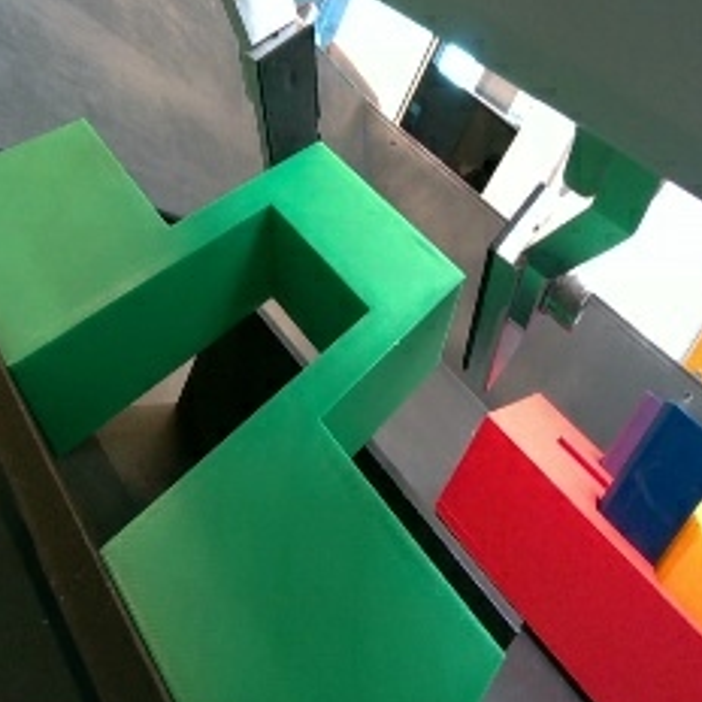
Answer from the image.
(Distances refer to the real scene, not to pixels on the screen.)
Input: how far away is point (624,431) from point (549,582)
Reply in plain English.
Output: Looks like 0.180 m.
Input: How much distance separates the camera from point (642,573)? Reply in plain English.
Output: 0.209 m from the camera.
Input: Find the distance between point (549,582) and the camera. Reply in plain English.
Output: 0.227 m, roughly.
